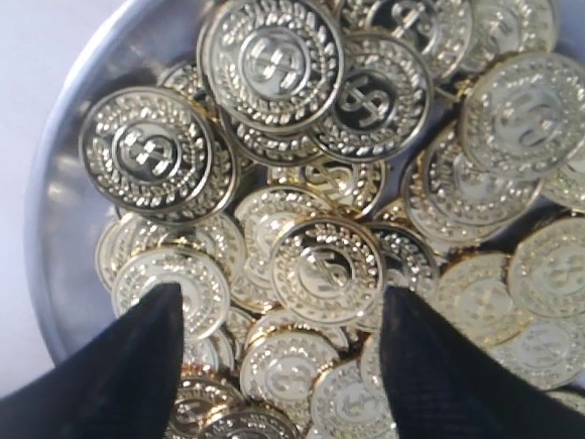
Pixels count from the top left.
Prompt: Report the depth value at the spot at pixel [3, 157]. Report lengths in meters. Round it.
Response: ~0.14 m

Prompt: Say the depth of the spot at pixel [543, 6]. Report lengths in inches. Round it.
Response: ~5 in

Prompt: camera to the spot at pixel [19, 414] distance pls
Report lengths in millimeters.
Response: ~66 mm

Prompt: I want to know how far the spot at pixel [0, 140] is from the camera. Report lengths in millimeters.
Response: ~142 mm

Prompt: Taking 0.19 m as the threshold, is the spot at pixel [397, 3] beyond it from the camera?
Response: no

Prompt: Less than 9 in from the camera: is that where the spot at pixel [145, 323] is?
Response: yes

